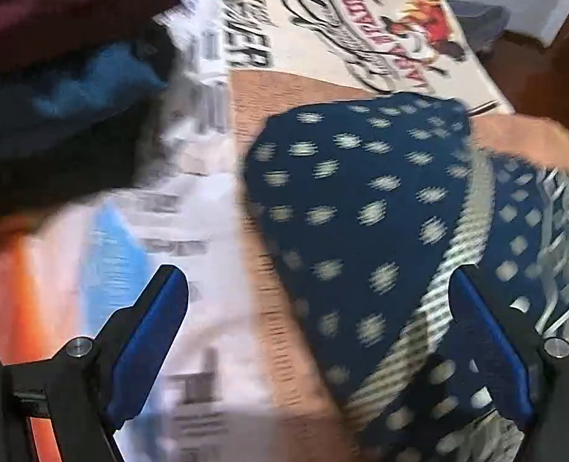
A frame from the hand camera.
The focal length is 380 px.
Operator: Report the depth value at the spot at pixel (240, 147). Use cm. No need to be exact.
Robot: 27 centimeters
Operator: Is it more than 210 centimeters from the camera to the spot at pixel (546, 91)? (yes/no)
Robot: no
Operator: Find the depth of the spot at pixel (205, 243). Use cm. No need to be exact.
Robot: 24 centimeters
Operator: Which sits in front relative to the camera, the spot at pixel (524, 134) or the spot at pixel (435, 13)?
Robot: the spot at pixel (524, 134)
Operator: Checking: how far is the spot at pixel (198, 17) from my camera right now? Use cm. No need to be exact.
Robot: 36 centimeters
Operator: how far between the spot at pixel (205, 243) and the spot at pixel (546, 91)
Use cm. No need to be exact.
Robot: 191 centimeters
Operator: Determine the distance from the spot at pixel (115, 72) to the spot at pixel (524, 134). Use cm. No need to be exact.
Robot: 42 centimeters
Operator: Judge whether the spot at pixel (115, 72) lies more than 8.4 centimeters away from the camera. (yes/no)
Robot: yes
